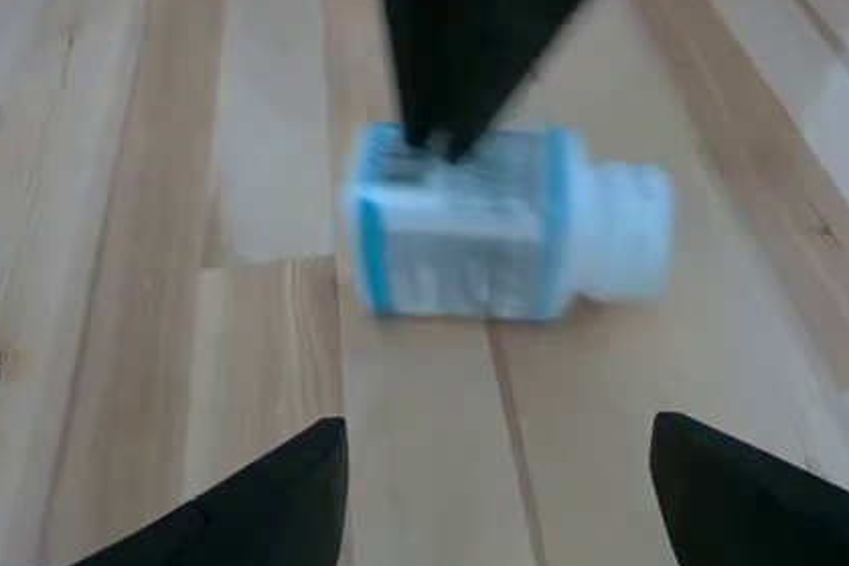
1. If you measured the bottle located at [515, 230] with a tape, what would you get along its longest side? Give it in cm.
8.6cm
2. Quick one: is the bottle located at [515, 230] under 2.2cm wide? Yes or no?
no
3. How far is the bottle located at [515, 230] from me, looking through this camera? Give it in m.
0.171m
